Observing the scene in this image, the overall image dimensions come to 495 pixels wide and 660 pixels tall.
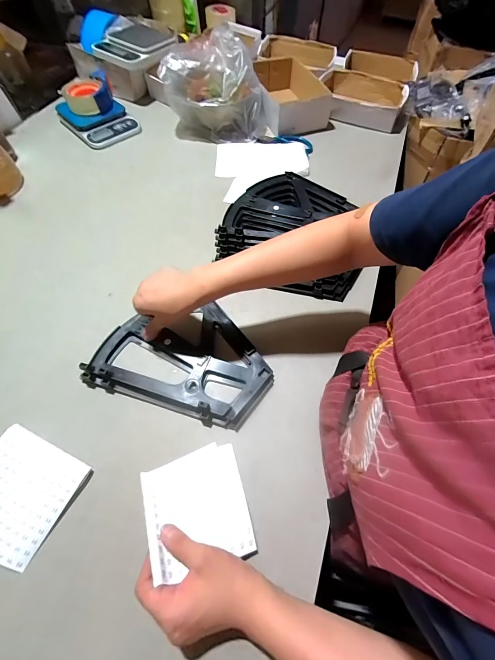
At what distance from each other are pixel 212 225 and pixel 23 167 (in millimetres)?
523

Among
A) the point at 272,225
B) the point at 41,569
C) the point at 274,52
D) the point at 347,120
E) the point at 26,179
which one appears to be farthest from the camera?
the point at 274,52

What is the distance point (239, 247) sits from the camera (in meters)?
0.561

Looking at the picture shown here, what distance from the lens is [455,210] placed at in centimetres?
23.3

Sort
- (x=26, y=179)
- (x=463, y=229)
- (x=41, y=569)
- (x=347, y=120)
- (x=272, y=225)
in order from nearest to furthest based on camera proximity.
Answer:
(x=463, y=229), (x=41, y=569), (x=272, y=225), (x=26, y=179), (x=347, y=120)

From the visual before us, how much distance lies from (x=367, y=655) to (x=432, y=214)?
0.405 meters

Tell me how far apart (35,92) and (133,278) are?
880 millimetres

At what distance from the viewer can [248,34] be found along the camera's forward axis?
1.021m

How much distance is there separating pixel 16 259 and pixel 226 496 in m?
0.626

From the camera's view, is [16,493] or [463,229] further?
[16,493]

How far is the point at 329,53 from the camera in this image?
3.108 feet

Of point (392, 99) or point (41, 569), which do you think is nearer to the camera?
point (41, 569)

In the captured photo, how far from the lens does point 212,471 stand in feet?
1.439

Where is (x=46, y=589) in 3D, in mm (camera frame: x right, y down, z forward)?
(-227, 293, 405)

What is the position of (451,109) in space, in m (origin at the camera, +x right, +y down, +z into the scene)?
(0.537, -0.582, 0.694)

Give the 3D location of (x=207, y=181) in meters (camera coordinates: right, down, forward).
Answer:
(-0.096, -0.368, 0.717)

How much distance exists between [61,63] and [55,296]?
968 millimetres

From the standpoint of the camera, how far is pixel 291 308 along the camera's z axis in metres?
0.551

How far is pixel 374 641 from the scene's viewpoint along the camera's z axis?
0.315m

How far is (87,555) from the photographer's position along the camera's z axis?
418 mm

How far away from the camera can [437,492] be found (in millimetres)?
193

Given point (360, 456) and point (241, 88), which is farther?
point (241, 88)

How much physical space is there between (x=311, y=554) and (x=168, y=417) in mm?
258
